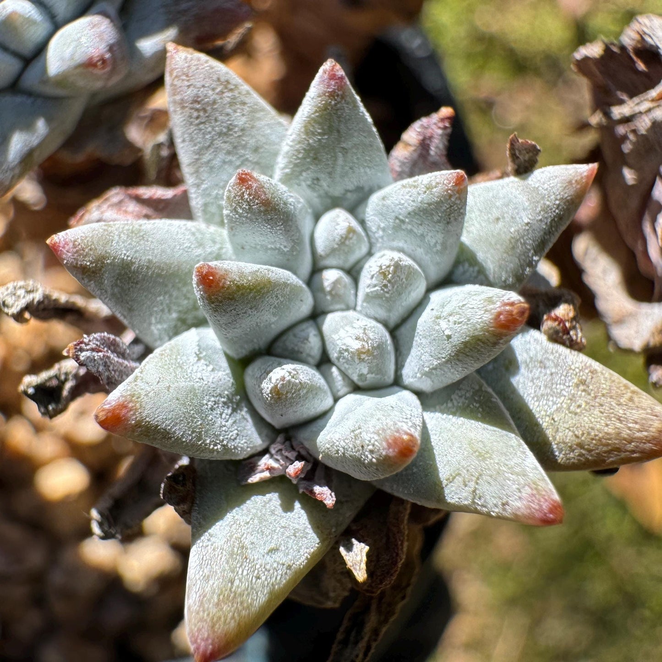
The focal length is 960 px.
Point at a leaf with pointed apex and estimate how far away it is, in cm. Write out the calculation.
Position in the image: (474, 461)
Edges: (419, 397), (559, 522)
Size in pixels = √((559 − 419)² + (522 − 397)²) = 188 px
True size ≈ 1.6 cm
Distance from the camera = focal length × true size ÷ size in pixels = 960 × 1.6 ÷ 188 = 8.2 cm
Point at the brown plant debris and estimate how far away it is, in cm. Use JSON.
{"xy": [292, 468], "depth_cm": 8.4}
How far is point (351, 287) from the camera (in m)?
0.09
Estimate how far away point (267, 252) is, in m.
0.09
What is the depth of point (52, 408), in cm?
9.4
